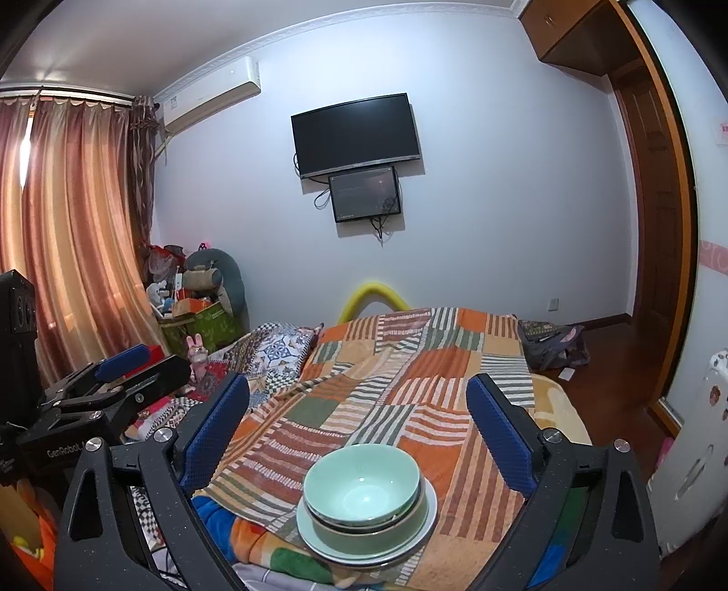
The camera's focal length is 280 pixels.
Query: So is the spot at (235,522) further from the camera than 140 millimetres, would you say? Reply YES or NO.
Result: YES
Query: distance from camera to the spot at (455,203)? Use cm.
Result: about 154.8 centimetres
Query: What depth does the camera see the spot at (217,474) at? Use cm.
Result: about 44.0 centimetres
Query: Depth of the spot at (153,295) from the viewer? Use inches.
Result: about 64.4 inches
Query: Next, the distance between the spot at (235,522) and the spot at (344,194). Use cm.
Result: about 158.7 centimetres
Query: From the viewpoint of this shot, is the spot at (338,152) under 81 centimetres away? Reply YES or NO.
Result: NO
